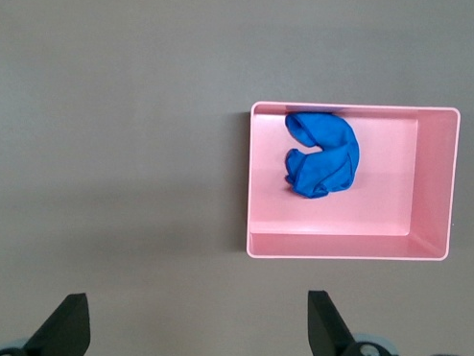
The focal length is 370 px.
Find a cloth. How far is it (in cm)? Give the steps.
Location: (322, 154)
Edges: (287, 155), (359, 155)
Apparent size = 359 - 287 = 72 px
Real size ≈ 12.4 cm
Depth = focal length × real size / apparent size = 370 × 12.4 / 72 = 63.7 cm
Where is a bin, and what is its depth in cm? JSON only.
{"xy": [432, 187], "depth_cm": 63.1}
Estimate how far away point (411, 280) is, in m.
0.70
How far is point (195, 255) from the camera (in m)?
0.69
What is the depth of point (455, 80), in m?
0.66
